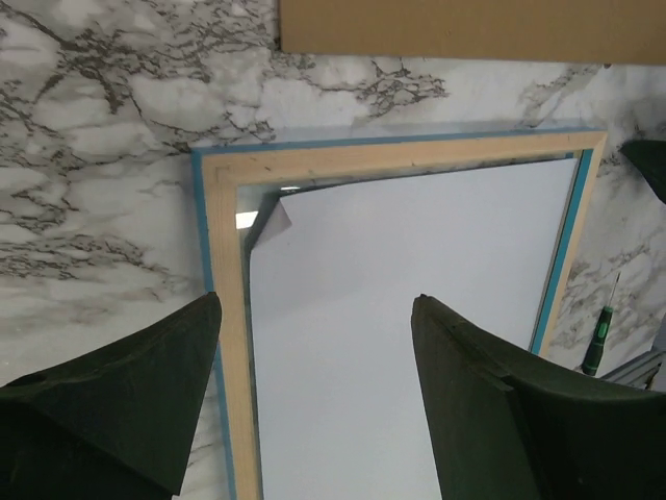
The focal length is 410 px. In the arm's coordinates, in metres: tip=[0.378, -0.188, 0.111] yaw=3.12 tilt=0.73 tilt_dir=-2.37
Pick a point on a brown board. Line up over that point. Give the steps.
Brown board: pixel (618, 31)
Spot straight below the gripper: (245, 246)
Gap right in the picture ~ 0.325 m
Gap up in the picture ~ 0.119 m
Picture right, in the arm's axes = (cos(yaw), sin(yaw)) = (cos(3.12), sin(3.12)) = (-1.000, 0.022)
Picture up, in the arm's axes = (-sin(yaw), cos(yaw)) = (-0.022, -1.000)
Move = gap right * picture right + gap up * picture up = 0.325 * (-1.000, 0.022) + 0.119 * (-0.022, -1.000) = (-0.328, -0.112) m
Goal = tip + move = (0.378, -0.188) + (-0.328, -0.112) = (0.050, -0.300) m
Distance to move = sqrt((-0.328)**2 + (-0.112)**2) = 0.347 m
Lined up before the move (within 0.02 m)? 0.347 >= 0.02, so no
